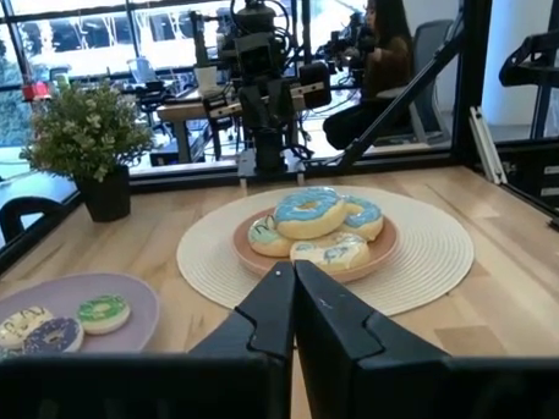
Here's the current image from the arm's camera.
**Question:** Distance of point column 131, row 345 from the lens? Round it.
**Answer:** 33cm.

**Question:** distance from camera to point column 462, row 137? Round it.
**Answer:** 73cm.

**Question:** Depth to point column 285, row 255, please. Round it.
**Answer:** 44cm.

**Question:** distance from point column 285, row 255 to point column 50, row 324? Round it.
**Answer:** 24cm.

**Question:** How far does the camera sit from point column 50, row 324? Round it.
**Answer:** 35cm.

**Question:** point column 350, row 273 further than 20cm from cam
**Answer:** Yes.

